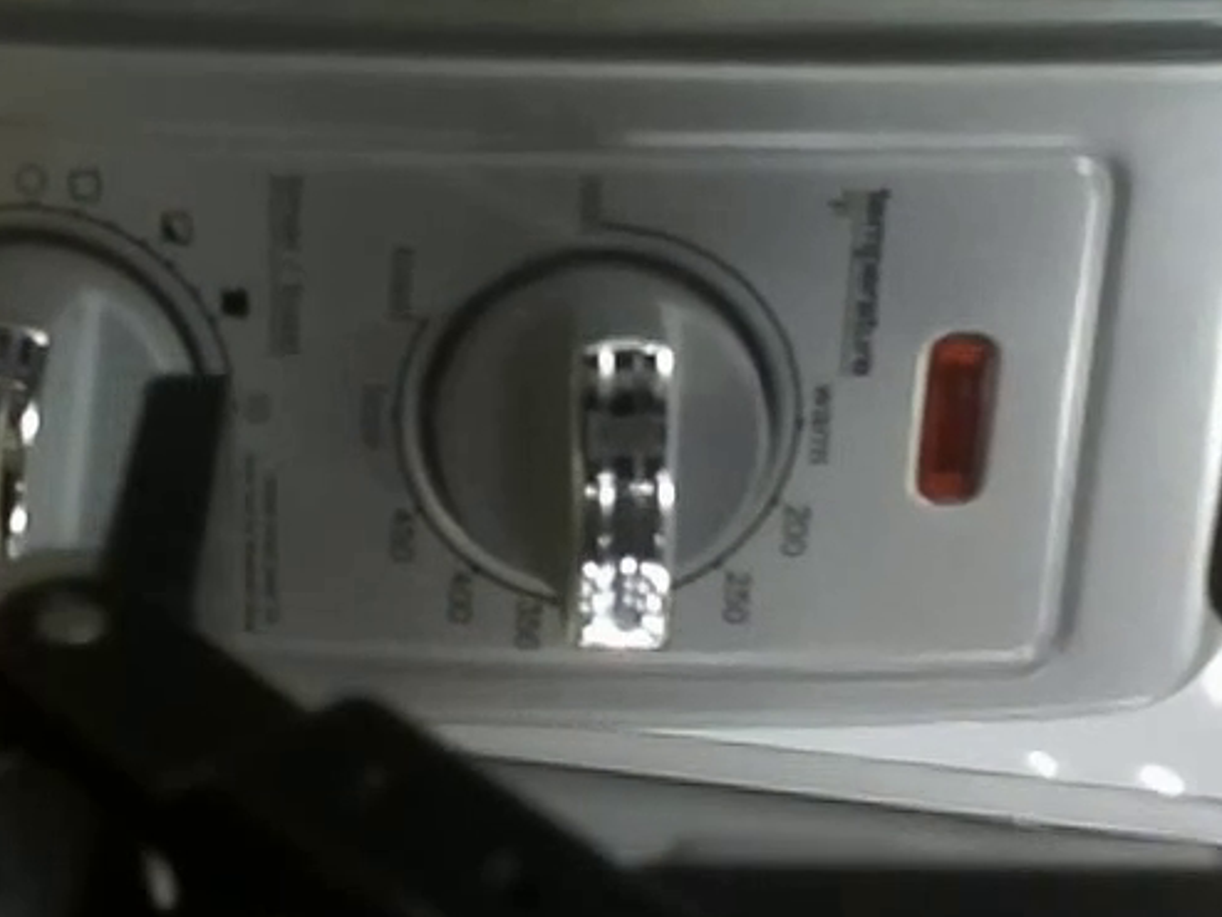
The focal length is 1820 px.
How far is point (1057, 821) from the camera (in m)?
0.71
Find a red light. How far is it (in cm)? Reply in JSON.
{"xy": [960, 368], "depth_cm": 20.3}
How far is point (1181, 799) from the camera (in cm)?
69.8
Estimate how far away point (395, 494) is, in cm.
20.6
